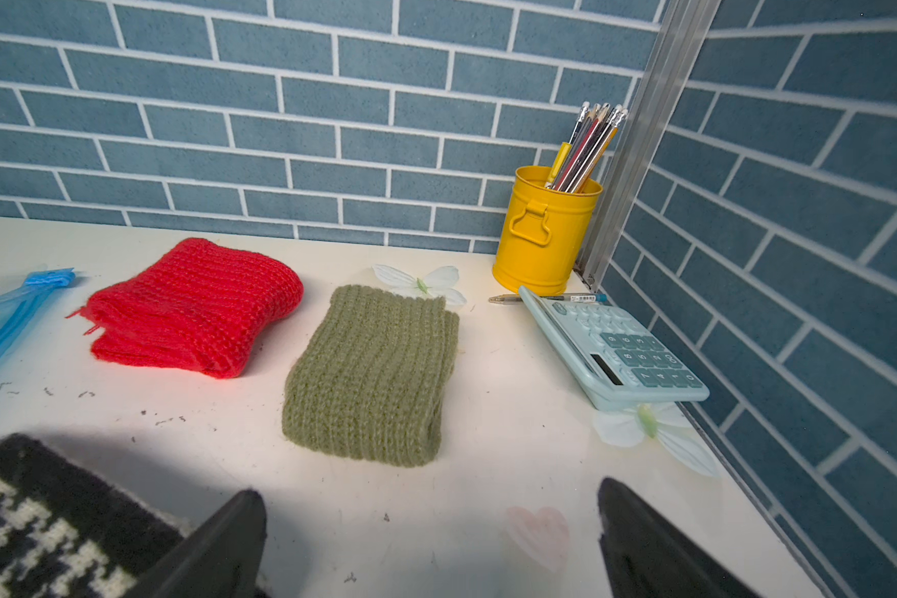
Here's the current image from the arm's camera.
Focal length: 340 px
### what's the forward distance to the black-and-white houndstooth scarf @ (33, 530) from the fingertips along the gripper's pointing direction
Roughly 21 mm

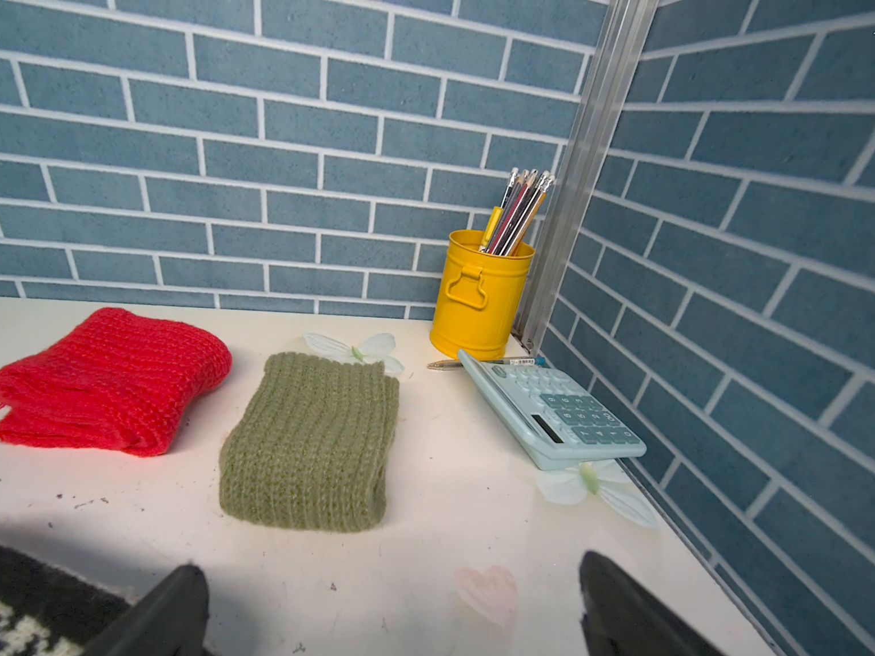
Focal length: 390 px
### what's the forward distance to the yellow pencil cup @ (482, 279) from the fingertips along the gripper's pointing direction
Roughly 325 mm

